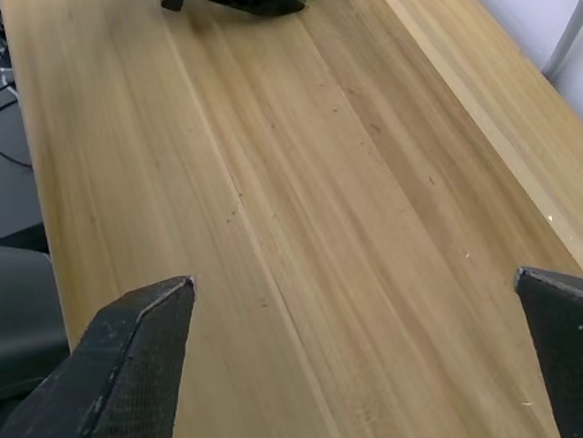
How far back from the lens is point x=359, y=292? 25.7 centimeters
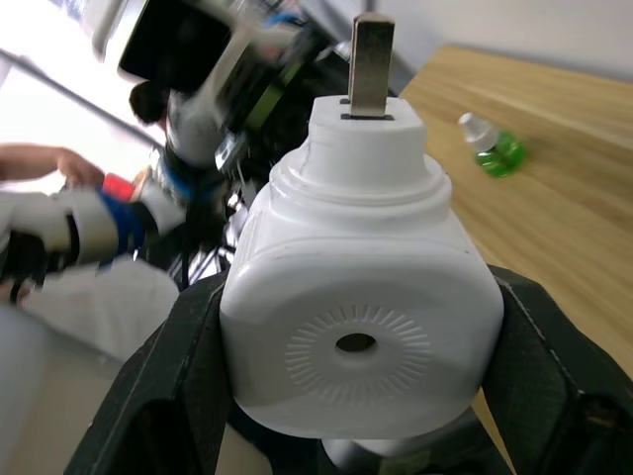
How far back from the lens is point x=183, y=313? 7.5 centimeters
